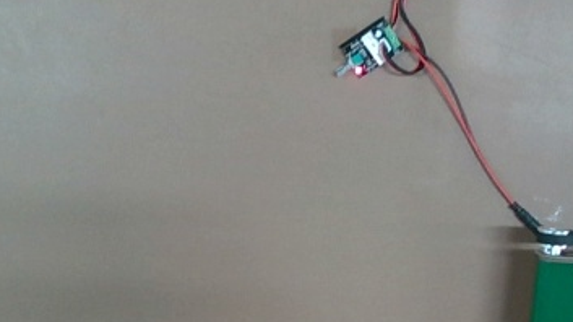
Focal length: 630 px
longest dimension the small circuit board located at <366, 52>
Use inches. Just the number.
2.6
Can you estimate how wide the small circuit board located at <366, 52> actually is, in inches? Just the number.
1.4
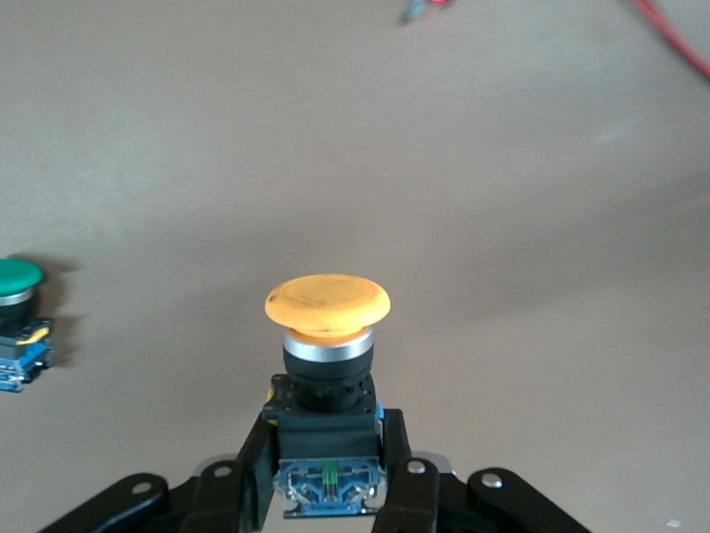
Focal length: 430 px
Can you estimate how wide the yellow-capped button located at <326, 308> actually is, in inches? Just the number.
1.5
